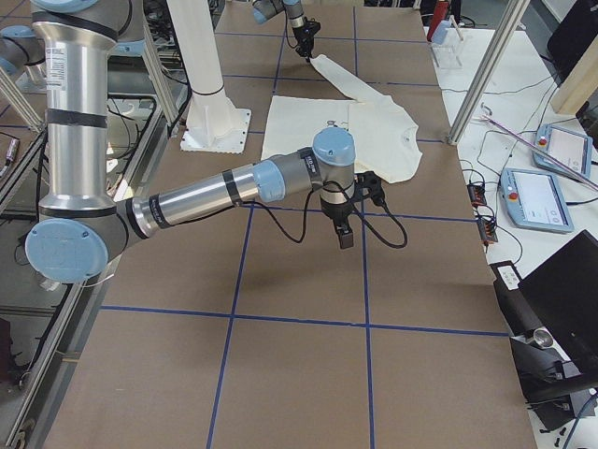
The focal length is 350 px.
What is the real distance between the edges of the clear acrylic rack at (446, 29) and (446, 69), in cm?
21.2
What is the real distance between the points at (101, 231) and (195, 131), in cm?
95.8
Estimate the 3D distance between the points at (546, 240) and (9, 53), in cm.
231.3
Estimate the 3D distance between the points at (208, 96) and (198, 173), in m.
0.290
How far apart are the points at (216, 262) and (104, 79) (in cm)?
66.6
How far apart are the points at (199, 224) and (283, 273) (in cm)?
35.8
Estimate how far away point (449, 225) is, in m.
1.205
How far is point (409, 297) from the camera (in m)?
1.054
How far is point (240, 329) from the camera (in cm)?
99.9
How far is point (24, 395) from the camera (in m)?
1.540
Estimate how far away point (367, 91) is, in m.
1.648
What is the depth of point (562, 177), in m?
1.466
